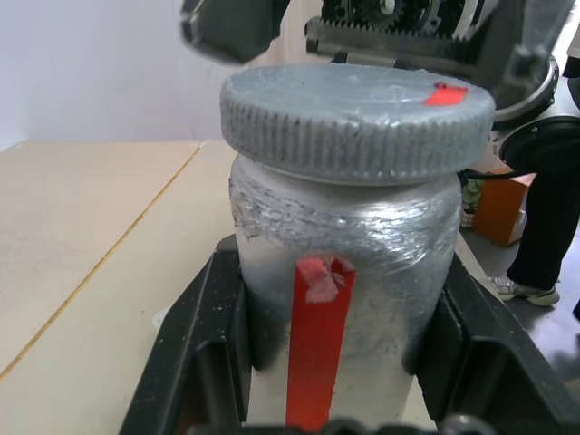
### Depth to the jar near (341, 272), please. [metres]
approx. 0.06 metres

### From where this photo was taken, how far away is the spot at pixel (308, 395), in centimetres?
approx. 7 centimetres

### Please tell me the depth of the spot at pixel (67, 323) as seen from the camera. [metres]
approx. 0.29 metres

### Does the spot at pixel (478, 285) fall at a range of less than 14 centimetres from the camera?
yes

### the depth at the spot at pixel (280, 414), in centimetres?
approx. 8 centimetres

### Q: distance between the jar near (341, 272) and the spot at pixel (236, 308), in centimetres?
approx. 2 centimetres

